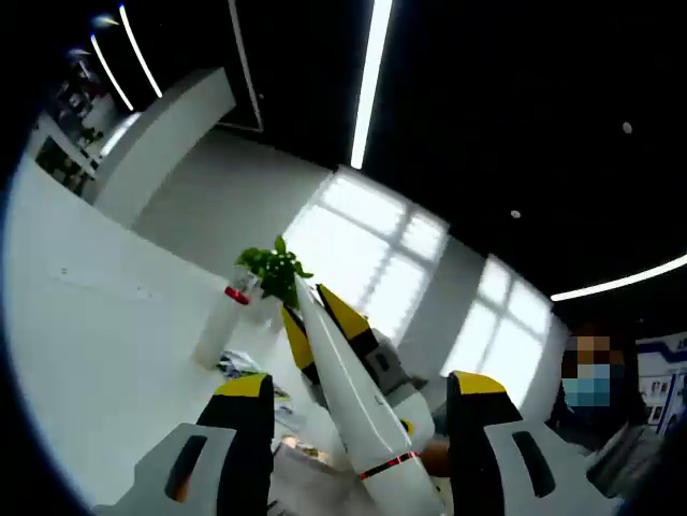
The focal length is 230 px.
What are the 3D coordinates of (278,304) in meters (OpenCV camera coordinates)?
(-0.322, 0.139, 0.917)

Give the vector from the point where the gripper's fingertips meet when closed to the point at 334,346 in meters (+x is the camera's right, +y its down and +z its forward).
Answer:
(-0.009, -0.009, -0.004)

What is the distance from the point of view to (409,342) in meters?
2.398

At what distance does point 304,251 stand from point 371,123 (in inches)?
60.70

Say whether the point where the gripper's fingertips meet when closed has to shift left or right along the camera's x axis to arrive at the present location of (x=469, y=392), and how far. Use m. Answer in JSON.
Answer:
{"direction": "right", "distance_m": 0.051}

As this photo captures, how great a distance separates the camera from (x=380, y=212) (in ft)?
9.000

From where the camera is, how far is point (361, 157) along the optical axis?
7.340 ft

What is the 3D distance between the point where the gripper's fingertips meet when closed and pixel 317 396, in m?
0.072

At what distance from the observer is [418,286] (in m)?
2.583

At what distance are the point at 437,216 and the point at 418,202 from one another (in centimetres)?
31.8

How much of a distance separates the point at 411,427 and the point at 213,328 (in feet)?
0.940

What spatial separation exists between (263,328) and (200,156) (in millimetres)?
3448

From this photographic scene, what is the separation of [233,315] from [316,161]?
2.914 meters

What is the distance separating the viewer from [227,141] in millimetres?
2752

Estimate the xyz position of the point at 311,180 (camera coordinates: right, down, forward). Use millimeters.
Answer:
(-542, -1157, 2676)

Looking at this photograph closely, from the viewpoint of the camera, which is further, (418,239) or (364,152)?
(418,239)

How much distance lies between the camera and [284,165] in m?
2.704

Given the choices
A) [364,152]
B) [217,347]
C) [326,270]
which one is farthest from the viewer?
[326,270]

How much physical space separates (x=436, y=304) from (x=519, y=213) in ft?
4.864

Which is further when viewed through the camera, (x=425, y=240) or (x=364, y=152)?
(x=425, y=240)

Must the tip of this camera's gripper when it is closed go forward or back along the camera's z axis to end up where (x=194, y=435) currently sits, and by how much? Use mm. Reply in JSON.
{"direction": "back", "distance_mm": 80}

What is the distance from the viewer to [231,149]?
2.712 m

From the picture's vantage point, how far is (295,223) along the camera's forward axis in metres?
2.517

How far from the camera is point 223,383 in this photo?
0.261 metres

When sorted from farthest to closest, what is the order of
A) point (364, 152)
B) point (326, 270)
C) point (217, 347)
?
point (326, 270)
point (364, 152)
point (217, 347)

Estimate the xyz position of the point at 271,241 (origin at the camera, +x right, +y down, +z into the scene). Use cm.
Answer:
(-94.6, -34.4, 243.6)
